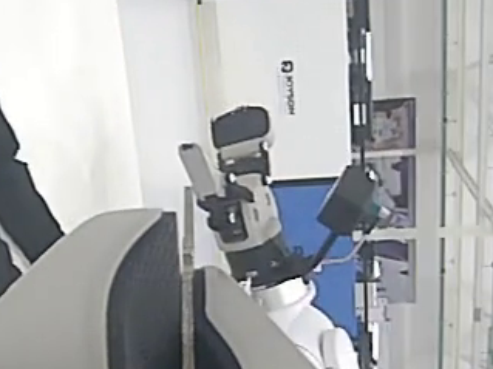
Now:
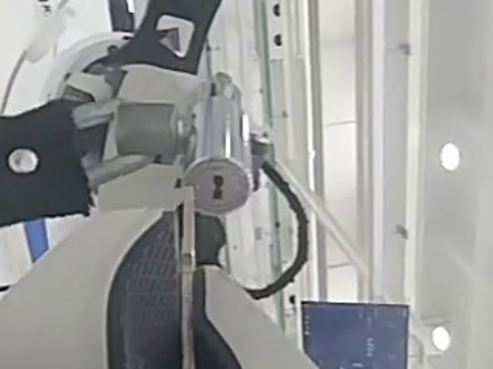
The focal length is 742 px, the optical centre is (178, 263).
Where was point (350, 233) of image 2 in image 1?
out of view
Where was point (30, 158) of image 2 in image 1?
moved
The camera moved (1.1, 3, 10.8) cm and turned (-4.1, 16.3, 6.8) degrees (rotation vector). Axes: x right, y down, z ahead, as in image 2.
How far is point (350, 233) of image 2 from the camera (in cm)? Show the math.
Same point in image 1: out of view, so can't triangulate
Depth ≈ 567.0 cm
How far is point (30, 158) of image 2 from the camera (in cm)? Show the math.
Same point in image 1: it moved, so can't triangulate
Depth ≈ 21.8 cm
